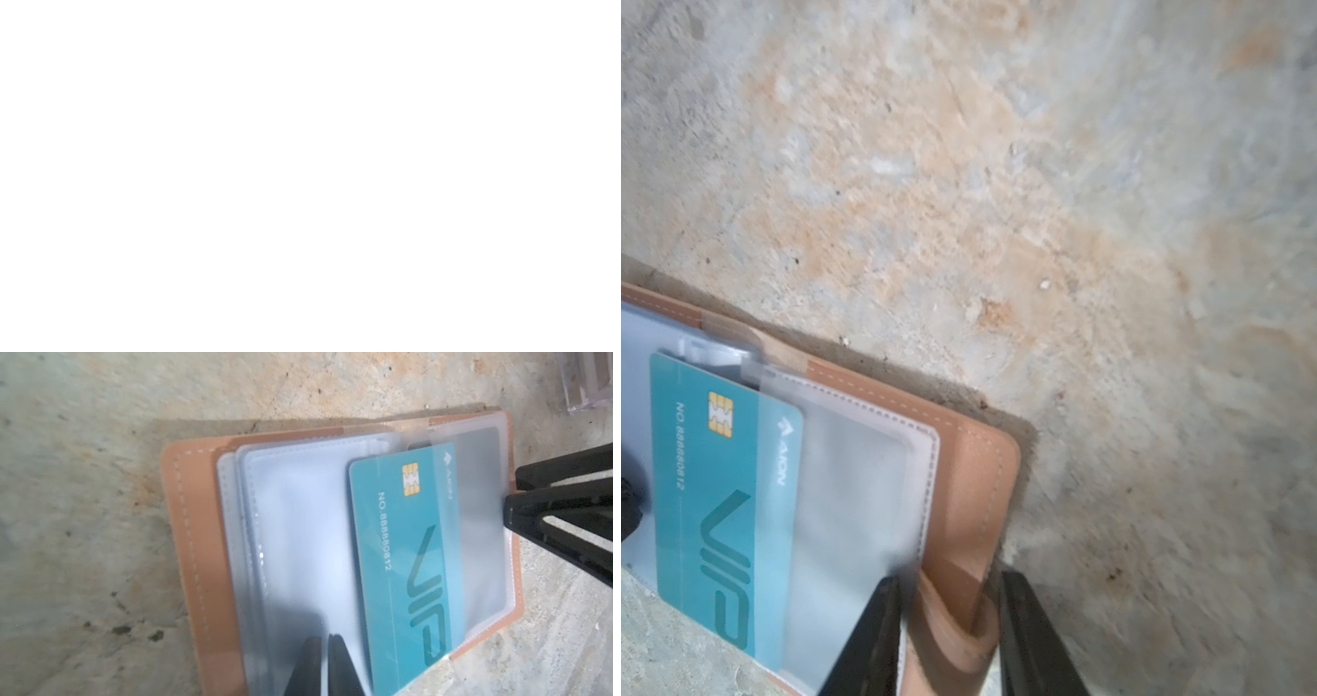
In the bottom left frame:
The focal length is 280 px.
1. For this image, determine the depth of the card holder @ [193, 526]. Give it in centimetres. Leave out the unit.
7.8
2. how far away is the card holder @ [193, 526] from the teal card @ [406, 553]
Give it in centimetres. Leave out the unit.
7.4
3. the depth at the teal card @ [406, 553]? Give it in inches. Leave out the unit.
4.2
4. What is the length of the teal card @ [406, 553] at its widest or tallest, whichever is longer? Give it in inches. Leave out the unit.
3.3
